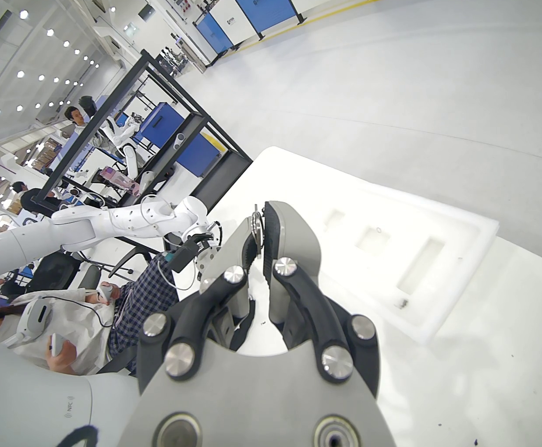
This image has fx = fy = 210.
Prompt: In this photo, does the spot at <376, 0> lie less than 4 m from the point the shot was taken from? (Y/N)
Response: Y

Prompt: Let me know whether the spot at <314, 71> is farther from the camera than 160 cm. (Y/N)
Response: Y

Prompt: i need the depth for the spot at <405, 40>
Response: 150.3 cm

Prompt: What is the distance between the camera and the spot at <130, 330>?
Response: 74.7 cm

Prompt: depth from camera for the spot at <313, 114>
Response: 173.3 cm

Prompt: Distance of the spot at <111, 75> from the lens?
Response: 486.5 cm

